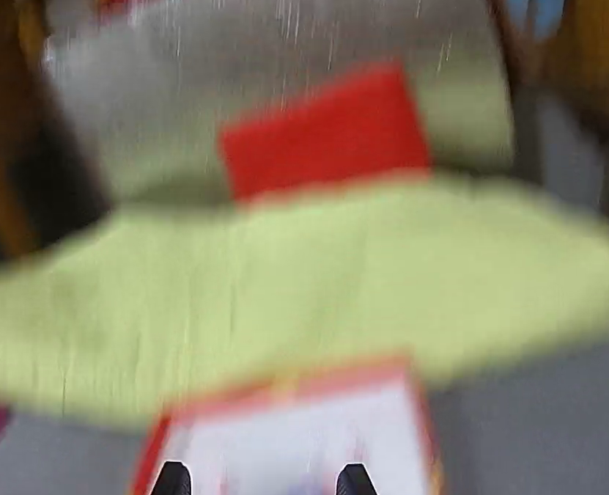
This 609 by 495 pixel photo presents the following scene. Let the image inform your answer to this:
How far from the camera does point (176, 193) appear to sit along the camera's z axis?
3.457ft

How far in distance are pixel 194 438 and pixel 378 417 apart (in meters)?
0.191

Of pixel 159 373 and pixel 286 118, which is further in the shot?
pixel 286 118

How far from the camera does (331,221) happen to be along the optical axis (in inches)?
24.03

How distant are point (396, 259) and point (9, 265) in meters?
0.883

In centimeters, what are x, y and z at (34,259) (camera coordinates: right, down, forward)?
(-61.1, 0.0, 89.9)

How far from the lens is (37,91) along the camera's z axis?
96.8cm

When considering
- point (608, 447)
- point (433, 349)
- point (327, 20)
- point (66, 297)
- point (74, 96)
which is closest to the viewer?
point (608, 447)

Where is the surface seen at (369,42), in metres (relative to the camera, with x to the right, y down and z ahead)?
(0.139, -0.428, 0.857)

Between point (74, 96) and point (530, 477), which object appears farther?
point (74, 96)

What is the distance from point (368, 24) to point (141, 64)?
1.593 ft

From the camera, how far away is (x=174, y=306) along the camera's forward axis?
522 millimetres

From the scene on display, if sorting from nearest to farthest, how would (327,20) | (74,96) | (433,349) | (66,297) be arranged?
(433,349) < (66,297) < (327,20) < (74,96)

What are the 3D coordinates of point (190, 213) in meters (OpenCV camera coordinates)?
(-0.273, -0.090, 1.075)

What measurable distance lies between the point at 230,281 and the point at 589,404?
1.370ft

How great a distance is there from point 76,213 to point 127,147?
22.1cm

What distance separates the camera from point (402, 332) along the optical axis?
1.417 ft

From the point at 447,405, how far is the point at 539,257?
17.7cm

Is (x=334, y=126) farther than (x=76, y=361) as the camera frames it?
Yes

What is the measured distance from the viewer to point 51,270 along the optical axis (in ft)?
2.166

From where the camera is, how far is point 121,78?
916 mm

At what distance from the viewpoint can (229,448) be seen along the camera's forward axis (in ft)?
1.303

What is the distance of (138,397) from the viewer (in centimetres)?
45.5
